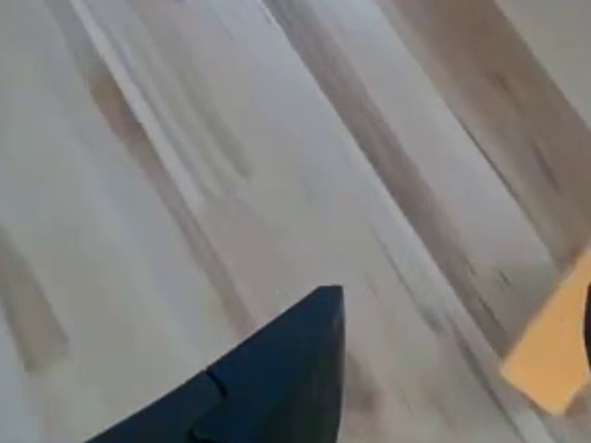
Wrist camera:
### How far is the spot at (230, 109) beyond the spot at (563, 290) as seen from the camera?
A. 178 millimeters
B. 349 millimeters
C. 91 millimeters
C.

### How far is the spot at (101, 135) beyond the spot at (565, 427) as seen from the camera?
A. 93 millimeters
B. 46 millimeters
A.

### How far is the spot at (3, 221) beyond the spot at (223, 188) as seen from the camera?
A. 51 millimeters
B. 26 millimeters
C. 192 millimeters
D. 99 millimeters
A.

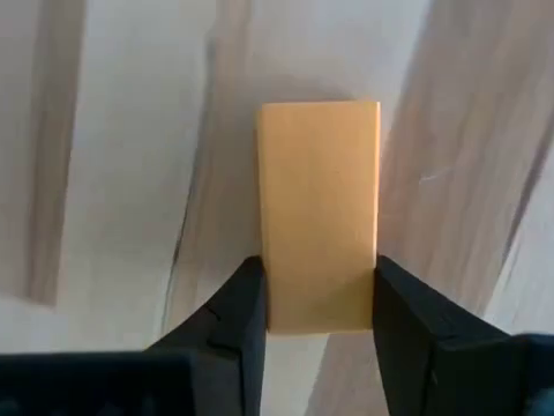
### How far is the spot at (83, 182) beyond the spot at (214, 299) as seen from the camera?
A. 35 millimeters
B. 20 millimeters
A.

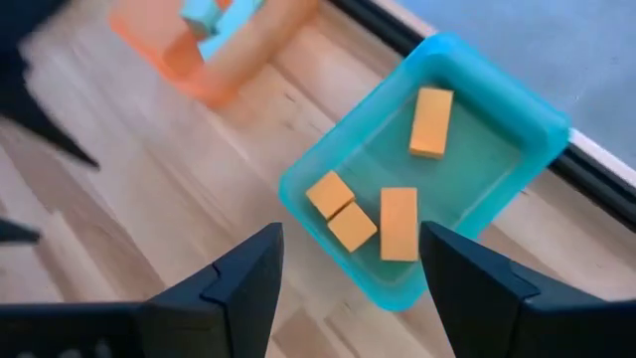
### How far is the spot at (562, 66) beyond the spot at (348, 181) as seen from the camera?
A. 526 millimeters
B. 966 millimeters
B.

